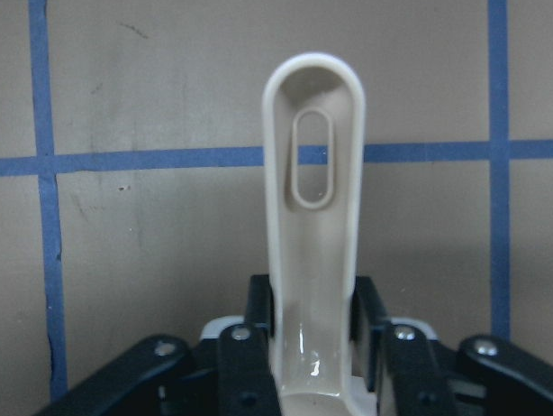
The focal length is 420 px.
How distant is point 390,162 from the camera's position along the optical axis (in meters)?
0.215

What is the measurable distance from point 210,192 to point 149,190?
0.033 meters

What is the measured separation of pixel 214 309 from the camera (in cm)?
22.1

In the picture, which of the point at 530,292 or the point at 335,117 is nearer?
the point at 335,117

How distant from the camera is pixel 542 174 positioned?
21.1 centimetres

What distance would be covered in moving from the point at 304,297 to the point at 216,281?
7.2 centimetres

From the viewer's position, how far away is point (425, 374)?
0.088 metres

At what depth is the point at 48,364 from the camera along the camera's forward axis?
0.226m

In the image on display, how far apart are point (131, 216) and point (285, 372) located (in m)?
0.116

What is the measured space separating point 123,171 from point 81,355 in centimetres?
10.2

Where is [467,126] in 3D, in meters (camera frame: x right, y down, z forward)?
(0.098, -0.042, 0.213)

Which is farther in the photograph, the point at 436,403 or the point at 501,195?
the point at 501,195

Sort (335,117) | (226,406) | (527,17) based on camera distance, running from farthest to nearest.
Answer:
(527,17) > (335,117) > (226,406)

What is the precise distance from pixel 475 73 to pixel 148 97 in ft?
0.558

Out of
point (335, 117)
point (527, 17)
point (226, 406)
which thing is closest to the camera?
point (226, 406)

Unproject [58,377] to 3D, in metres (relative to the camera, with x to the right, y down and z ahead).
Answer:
(-0.117, 0.091, 0.226)

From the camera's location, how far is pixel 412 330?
108mm

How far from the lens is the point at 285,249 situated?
0.157m

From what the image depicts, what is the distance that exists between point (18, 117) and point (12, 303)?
3.96 inches

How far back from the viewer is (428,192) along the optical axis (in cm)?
21.4

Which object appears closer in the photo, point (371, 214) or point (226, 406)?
point (226, 406)

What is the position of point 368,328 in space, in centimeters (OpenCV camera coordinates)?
(2.6, 3.4, 11.9)

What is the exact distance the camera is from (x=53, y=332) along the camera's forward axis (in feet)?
0.741
